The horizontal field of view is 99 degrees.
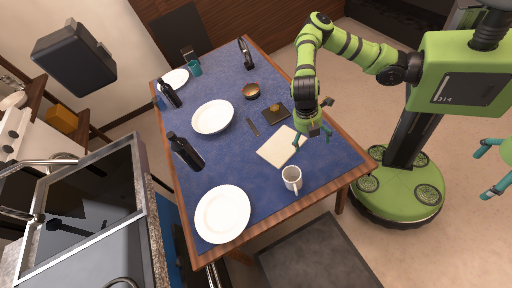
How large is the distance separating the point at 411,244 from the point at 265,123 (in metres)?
1.198

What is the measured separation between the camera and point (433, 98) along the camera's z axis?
75.0cm

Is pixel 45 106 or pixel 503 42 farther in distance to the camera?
pixel 45 106

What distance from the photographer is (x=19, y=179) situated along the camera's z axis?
1223mm

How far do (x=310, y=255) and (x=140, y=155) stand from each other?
958 millimetres

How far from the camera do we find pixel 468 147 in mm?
1640

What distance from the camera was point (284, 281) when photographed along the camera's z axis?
998 millimetres

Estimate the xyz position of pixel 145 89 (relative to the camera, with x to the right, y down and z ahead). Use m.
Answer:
(-1.324, -0.653, 2.652)

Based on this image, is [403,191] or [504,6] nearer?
[504,6]

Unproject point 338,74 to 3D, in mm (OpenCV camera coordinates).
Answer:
(893, -752, 2395)

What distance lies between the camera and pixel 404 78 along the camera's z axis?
73.4cm

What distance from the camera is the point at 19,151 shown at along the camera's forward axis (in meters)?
1.362

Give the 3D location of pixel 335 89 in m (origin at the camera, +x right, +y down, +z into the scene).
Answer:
(0.820, -0.562, 2.282)

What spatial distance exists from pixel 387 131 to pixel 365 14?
161.1 centimetres

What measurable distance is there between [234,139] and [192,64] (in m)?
0.783

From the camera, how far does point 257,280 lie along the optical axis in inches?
58.33

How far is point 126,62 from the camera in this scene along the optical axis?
236.6 centimetres

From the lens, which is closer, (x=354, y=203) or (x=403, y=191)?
(x=403, y=191)

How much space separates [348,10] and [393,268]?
9.478 ft

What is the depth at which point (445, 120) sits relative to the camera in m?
1.803

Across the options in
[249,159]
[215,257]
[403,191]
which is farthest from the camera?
[403,191]

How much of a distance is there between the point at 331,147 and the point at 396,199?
2.145 feet

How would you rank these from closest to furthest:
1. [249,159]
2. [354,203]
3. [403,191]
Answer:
[249,159] < [403,191] < [354,203]
